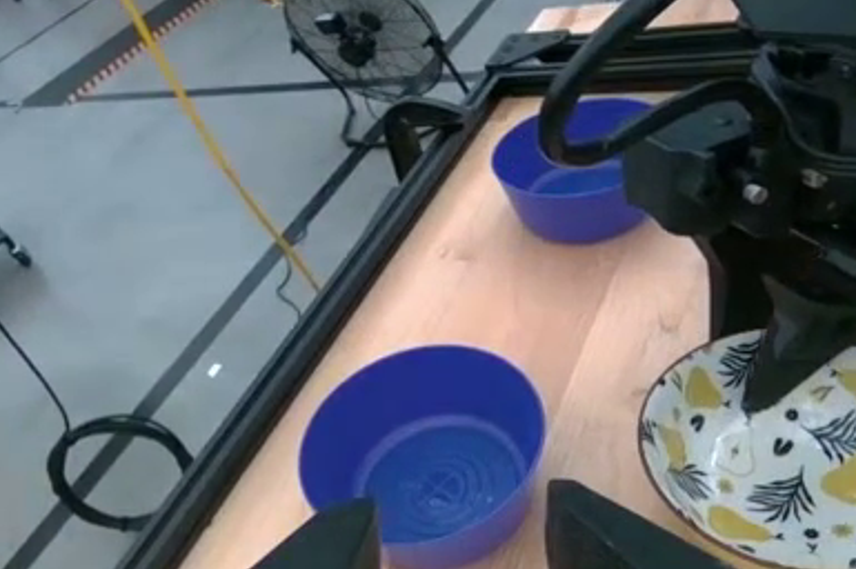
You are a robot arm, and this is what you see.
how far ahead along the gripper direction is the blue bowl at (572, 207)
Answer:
The along-axis distance from the fingertips to the blue bowl at (572, 207) works out to 14.5 in.
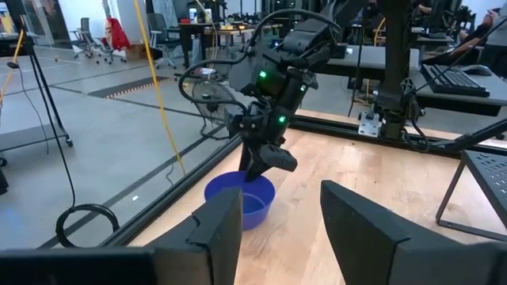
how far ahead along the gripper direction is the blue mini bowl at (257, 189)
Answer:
The along-axis distance from the fingertips to the blue mini bowl at (257, 189) works out to 12.5 in.
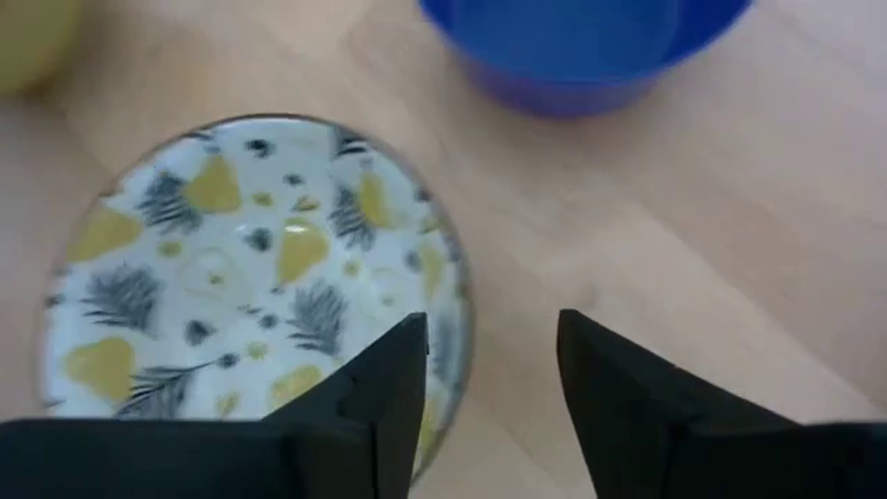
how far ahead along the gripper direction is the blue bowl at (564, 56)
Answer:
The along-axis distance from the fingertips to the blue bowl at (564, 56) works out to 4.2 in.
